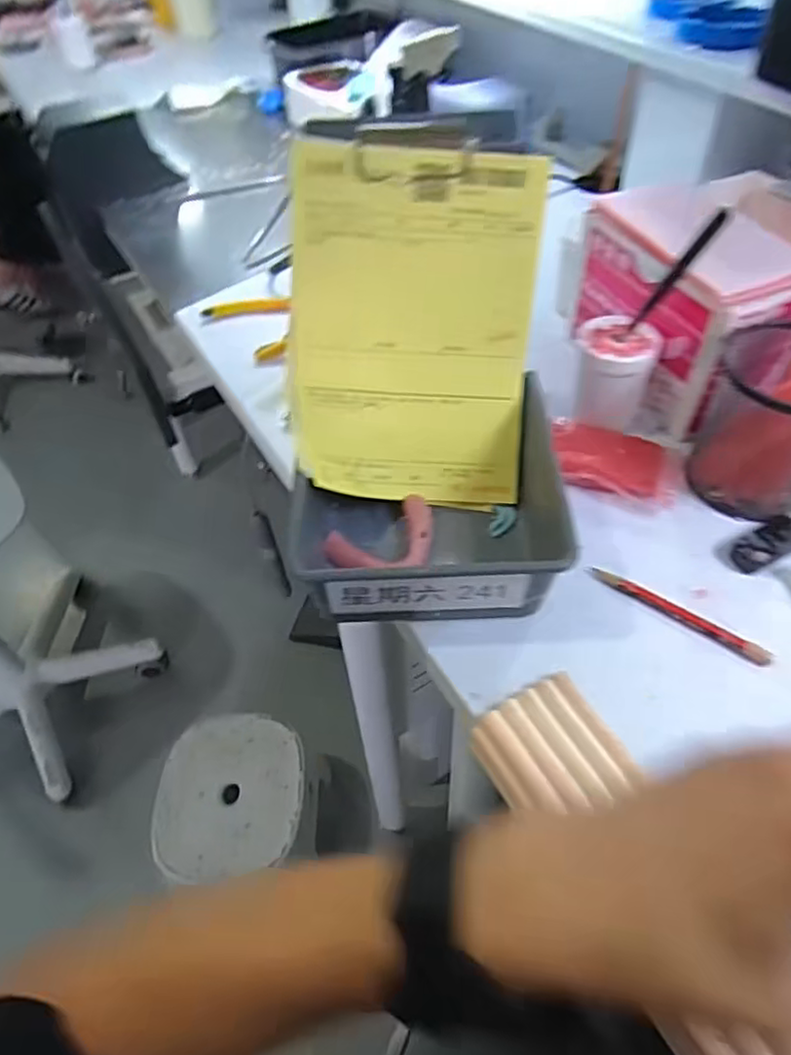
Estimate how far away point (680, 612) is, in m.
0.397
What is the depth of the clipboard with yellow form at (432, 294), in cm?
41.2
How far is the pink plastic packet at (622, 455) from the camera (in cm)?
46.8
